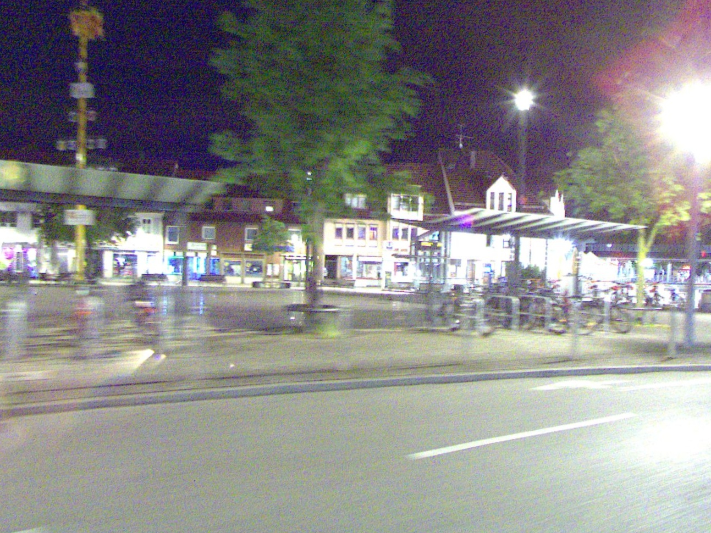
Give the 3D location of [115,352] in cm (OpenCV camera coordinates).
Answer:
(-357, 123, 788)

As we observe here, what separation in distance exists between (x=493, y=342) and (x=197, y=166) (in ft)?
162

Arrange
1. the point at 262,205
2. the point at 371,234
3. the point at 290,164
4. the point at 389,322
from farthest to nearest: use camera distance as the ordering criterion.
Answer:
the point at 371,234, the point at 262,205, the point at 389,322, the point at 290,164

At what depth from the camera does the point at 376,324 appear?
12257 millimetres

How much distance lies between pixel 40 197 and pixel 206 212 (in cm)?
4360

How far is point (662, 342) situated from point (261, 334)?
7.79m

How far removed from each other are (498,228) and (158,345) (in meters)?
8.15

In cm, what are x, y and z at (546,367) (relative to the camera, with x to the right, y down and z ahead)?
(283, 145, 817)

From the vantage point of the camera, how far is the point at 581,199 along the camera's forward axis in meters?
16.3

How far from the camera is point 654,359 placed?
9000mm

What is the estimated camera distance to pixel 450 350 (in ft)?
29.6

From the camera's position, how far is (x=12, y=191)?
26.7 ft

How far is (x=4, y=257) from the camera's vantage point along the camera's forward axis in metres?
45.1

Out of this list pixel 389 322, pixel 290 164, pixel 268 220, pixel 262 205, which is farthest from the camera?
pixel 262 205

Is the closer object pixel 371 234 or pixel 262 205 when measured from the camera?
pixel 262 205

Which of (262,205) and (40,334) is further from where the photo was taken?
(262,205)

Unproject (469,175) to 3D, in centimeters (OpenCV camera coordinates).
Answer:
(1151, -892, 5548)

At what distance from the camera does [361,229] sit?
52369 mm

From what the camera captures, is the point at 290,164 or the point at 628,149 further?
the point at 628,149

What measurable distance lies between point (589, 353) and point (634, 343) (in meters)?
1.74

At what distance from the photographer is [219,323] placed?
38.0 feet

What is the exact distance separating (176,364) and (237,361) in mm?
831

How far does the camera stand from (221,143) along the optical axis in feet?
32.6
